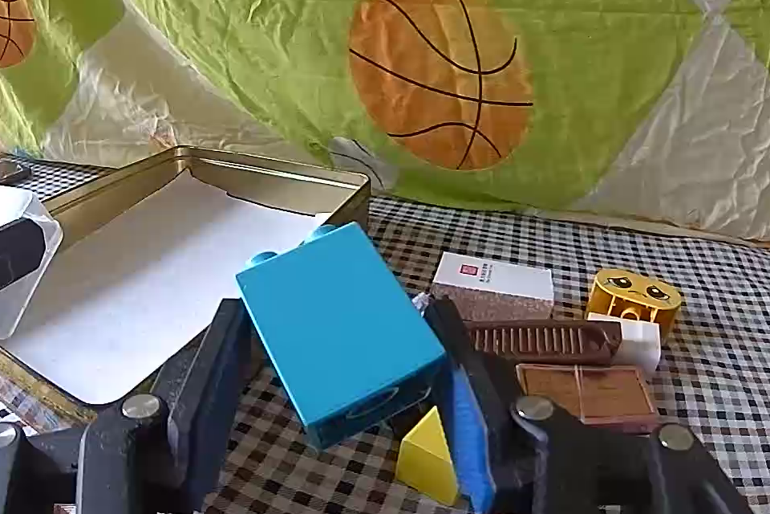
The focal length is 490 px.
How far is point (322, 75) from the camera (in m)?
0.41
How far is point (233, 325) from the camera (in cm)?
10.2
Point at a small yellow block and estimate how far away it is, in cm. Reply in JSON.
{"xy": [423, 467], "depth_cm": 17.0}
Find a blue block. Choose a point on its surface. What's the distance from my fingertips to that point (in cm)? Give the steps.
Where the fingertips would meet: at (338, 319), depth ≈ 12.9 cm
Blue block: at (352, 351), depth ≈ 9.3 cm
Forward = object depth − fingertip depth = 9.3 − 12.9 = -3.6 cm
Right of the fingertips ≈ 0.3 cm
Down from the fingertips ≈ -0.4 cm
Distance = √(forward² + right² + down²) = √((-3.6)² + 0.3² + (-0.4)²) = 3.6 cm
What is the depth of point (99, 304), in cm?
28.4
